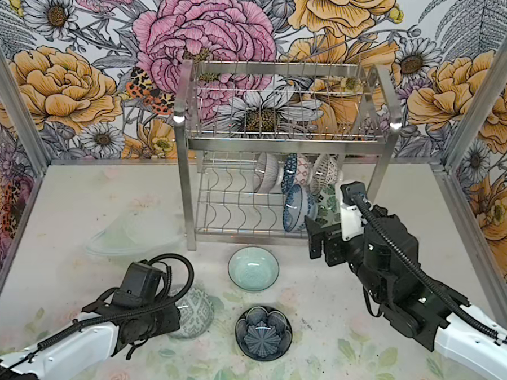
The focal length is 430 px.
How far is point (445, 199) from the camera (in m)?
1.159
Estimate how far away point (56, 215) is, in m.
1.101
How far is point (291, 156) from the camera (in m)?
1.127
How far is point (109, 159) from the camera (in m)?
1.260
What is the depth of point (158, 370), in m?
0.860
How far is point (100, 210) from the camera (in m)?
1.116
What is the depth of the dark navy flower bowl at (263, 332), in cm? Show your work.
Actual span ≈ 11.3 cm
Edges: (243, 312), (283, 353)
Span in the image = √((283 − 243)² + (353 − 312)²) = 57 px
Distance from the camera = focal length × actual span ÷ span in the image = 430 × 11.3 ÷ 57 = 85.2 cm
